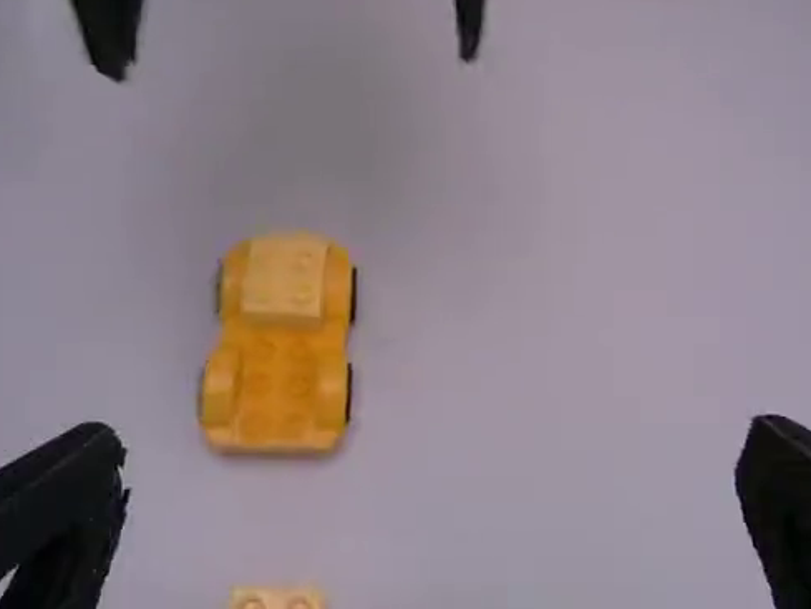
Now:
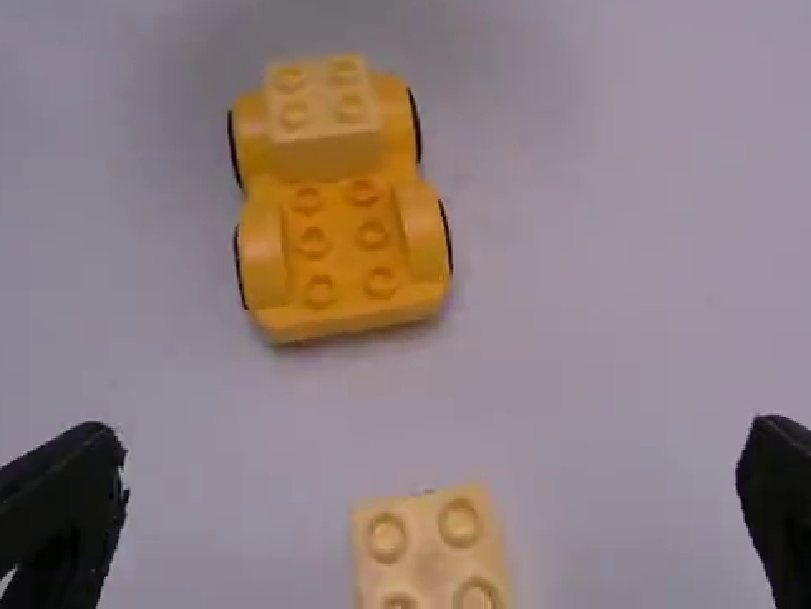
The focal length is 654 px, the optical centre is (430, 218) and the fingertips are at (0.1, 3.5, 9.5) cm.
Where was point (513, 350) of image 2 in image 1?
[379, 489]
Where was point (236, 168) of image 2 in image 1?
[217, 306]
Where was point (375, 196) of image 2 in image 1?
[308, 356]
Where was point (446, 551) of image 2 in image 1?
out of view
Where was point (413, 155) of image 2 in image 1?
[346, 323]
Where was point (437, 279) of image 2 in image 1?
[333, 430]
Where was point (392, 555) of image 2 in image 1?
out of view
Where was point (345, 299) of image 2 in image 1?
[268, 432]
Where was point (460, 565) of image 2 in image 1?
out of view
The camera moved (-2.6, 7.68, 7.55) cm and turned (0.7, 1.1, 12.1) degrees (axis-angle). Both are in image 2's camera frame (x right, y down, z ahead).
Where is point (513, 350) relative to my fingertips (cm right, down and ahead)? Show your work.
Match in image 1: (379, 489)
Lens distortion: small
With the camera's turn undone = (379, 489) rotated by (-0.7, -1.1, -12.1) degrees = (425, 505)
Disparity in y = 505 - 350 = 155 px
Pixels from centre = 505 - 218 = 287 px
Depth = (focal length × move down - pixels from centre × move ahead) / disparity = (654 × 7.68 - 287 × 7.55) / 155 = (5022.72 - 2166.85) / 155 = 2855.87 / 155 = 18.4 cm
Right of the camera = (x - centre x) × depth / focal length = (513 - 430) × 18.4 / 654 = 2.3 cm
Down from the camera = (y - centre y) × depth / focal length = (350 - 218) × 18.4 / 654 = 3.7 cm
Offset = (right, down, depth) - fingertips = (2.3, 3.7, 18.4) - (0.1, 3.5, 9.5) = (2.2, 0.2, 8.9) cm
Between the fingers? no
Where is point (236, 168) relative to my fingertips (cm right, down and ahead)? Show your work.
Match in image 1: (217, 306)
Lens distortion: small
With the camera's turn undone = (217, 306) rotated by (-0.7, -1.1, -12.1) degrees = (227, 359)
Disparity in y = 359 - 168 = 191 px
Pixels from centre = 359 - 218 = 141 px
Depth = (focal length × move down - pixels from centre × move ahead) / disparity = (654 × 7.68 - 141 × 7.55) / 191 = (5022.72 - 1064.55) / 191 = 3958.17 / 191 = 20.7 cm
Right of the camera = (x - centre x) × depth / focal length = (236 - 430) × 20.7 / 654 = -6.1 cm
Down from the camera = (y - centre y) × depth / focal length = (168 - 218) × 20.7 / 654 = -1.6 cm
Offset = (right, down, depth) - fingertips = (-6.1, -1.6, 20.7) - (0.1, 3.5, 9.5) = (-6.2, -5.1, 11.2) cm
Between the fingers? no
